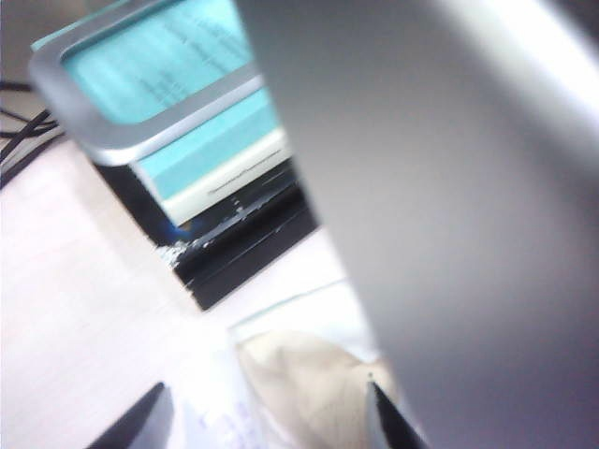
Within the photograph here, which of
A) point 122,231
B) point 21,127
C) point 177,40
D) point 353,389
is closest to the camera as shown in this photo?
point 353,389

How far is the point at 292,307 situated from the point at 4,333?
28.5 cm

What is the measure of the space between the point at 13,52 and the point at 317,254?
0.964ft

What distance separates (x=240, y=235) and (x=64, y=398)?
15.1 centimetres

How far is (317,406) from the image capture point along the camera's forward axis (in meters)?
0.106

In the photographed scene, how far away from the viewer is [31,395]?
0.896 feet

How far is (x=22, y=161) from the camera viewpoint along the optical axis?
38.3 cm

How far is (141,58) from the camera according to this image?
294 mm

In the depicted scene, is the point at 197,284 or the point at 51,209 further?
the point at 51,209

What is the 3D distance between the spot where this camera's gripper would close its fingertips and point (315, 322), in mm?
23

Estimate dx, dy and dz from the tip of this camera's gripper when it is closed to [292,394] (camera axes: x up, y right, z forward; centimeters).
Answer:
(-0.4, 0.6, 1.1)

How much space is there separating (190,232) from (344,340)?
18.7 centimetres

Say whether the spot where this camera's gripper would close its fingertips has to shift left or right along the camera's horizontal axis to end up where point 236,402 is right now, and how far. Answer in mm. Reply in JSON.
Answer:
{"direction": "left", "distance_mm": 34}

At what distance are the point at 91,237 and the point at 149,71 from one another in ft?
0.458

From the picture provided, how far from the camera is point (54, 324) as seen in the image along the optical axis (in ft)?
0.982

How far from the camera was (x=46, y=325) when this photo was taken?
11.79 inches

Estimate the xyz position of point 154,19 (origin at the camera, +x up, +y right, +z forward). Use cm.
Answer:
(15.4, -11.4, 31.9)

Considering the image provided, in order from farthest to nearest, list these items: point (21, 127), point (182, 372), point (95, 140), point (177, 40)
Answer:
point (21, 127) > point (177, 40) > point (182, 372) > point (95, 140)

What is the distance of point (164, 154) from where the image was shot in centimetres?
24.7

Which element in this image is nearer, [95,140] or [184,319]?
[95,140]

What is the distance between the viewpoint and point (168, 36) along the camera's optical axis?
1.002 ft

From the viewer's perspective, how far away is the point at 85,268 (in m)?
0.322

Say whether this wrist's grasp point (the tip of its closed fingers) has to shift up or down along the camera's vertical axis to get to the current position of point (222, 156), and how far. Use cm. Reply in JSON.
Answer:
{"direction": "up", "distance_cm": 8.1}

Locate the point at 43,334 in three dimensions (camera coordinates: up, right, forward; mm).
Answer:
(-75, -183, 295)

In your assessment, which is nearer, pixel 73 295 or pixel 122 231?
pixel 73 295

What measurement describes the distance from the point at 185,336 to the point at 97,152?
0.426 feet

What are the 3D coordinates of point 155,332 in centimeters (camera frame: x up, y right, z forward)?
(-7.3, -10.3, 29.0)
